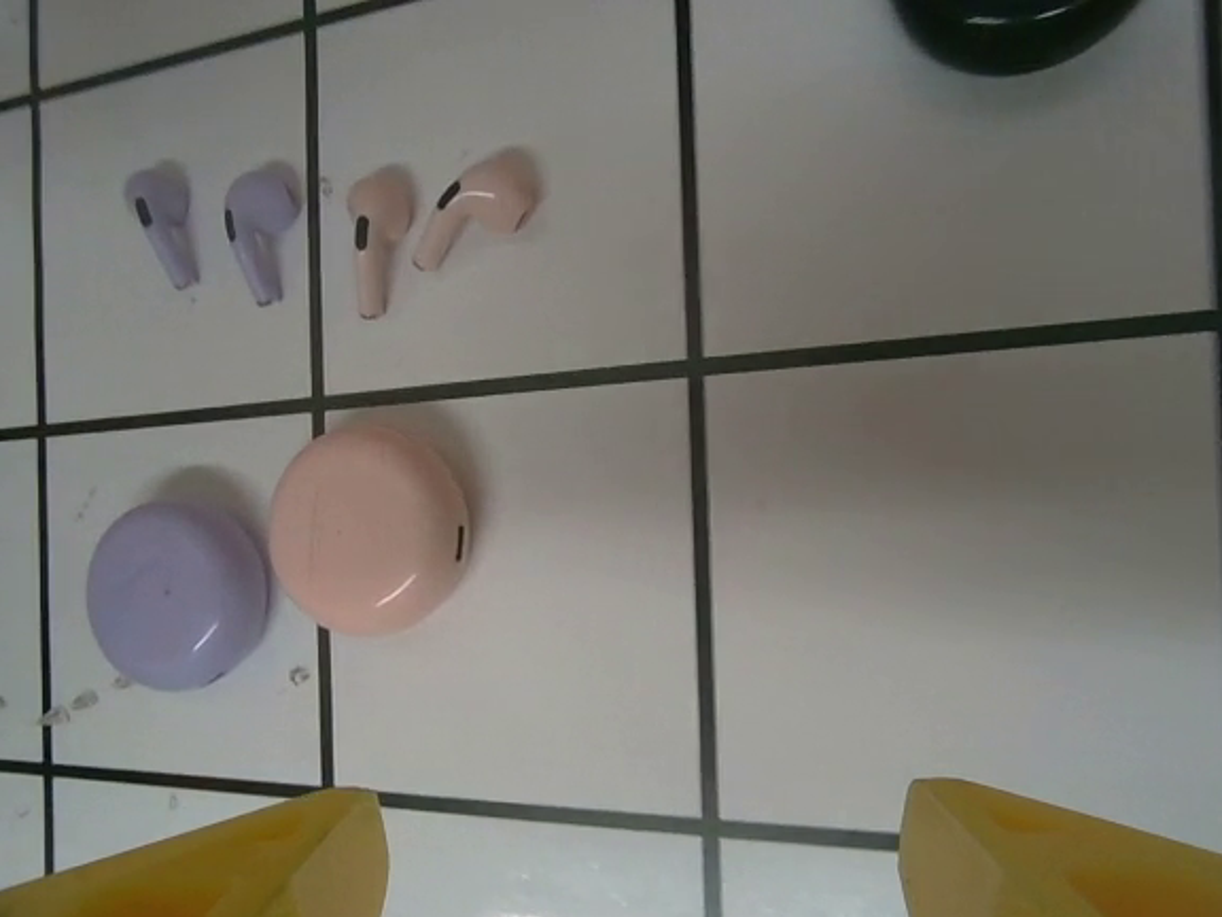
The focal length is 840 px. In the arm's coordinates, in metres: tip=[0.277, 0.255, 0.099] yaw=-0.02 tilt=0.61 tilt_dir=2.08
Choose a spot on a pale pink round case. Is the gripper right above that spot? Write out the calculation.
Pale pink round case: at (365, 510)
Going straight down, the gripper lands at: (779, 700)
Gap right in the image ≈ -0.088 m
Gap up in the image ≈ 0.042 m
Image right, in the arm's axes = (cos(yaw), sin(yaw)) = (cos(-0.02), sin(-0.02)) = (1.000, -0.020)
Image up, in the arm's axes = (-sin(yaw), cos(yaw)) = (0.020, 1.000)
Move = gap right × image right + gap up × image up = -0.088 × (1.000, -0.020) + 0.042 × (0.020, 1.000) = (-0.087, 0.044) m
New position = tip + move = (0.277, 0.255) + (-0.087, 0.044) = (0.190, 0.299) m
Length of the move = √((-0.087)² + 0.044²) = 0.097 m
Lined up (within 0.02 m)? 0.097 ≥ 0.02, so no
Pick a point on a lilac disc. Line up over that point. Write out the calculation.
Lilac disc: at (179, 582)
Going straight down, the gripper lands at: (779, 700)
Gap right in the image ≈ -0.144 m
Gap up in the image ≈ 0.027 m
Image right, in the arm's axes = (cos(yaw), sin(yaw)) = (cos(-0.02), sin(-0.02)) = (1.000, -0.020)
Image up, in the arm's axes = (-sin(yaw), cos(yaw)) = (0.020, 1.000)
Move = gap right × image right + gap up × image up = -0.144 × (1.000, -0.020) + 0.027 × (0.020, 1.000) = (-0.143, 0.030) m
New position = tip + move = (0.277, 0.255) + (-0.143, 0.030) = (0.134, 0.285) m
Length of the move = √((-0.143)² + 0.030²) = 0.146 m
Already lined up (within 0.02 m)? 0.146 ≥ 0.02, so no
